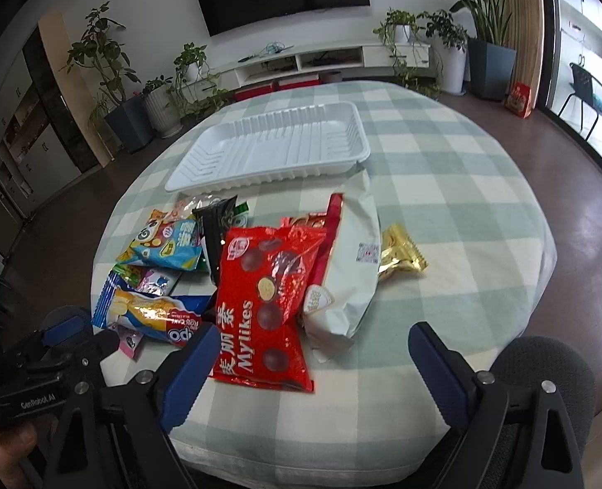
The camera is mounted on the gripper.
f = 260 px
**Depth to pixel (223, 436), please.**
13.3 centimeters

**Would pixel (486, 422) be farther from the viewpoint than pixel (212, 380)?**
No

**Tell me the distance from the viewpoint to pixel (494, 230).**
19.5 centimeters

